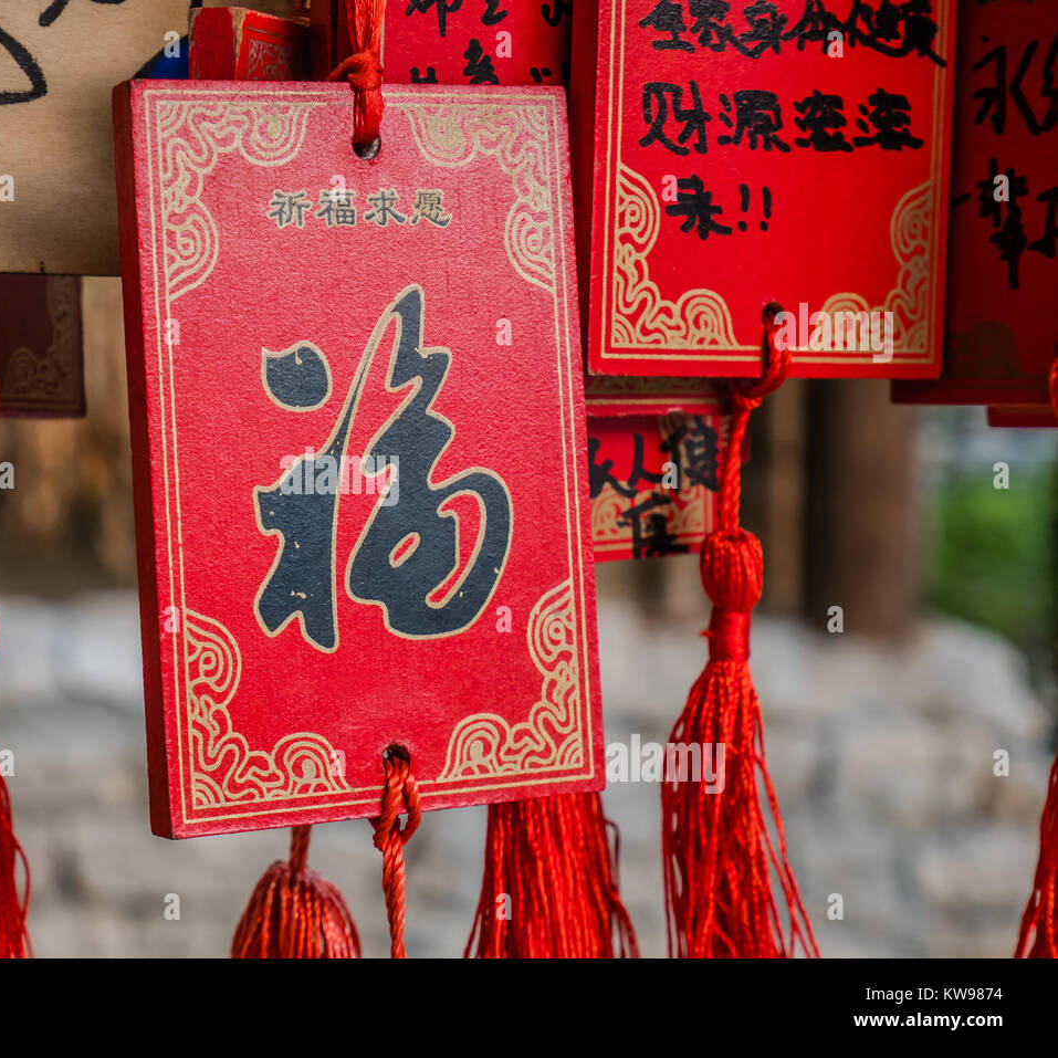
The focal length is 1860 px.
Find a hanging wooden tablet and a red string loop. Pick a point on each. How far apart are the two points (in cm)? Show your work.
Hanging wooden tablet: at (357, 453), depth ≈ 29.9 cm
Red string loop: at (396, 838), depth ≈ 29.8 cm
Offset across the image ≈ 6.2 cm
Depth offset = 29.9 - 29.8 = 0.1 cm
Distance = √(offset across the image² + depth offset²) = √(6.2² + 0.1²) = 6.2 cm
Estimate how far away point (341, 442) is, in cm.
29.8
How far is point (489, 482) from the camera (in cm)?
30.5
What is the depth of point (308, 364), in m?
0.295
